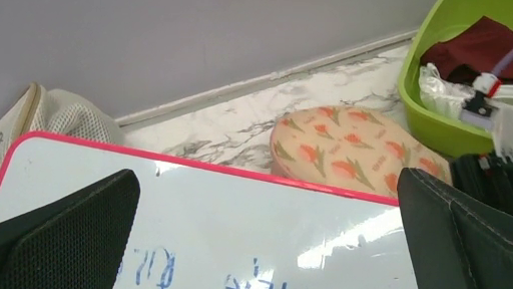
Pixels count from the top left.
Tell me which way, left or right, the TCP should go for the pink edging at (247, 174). left
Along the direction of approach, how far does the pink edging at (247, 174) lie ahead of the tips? 11.1cm
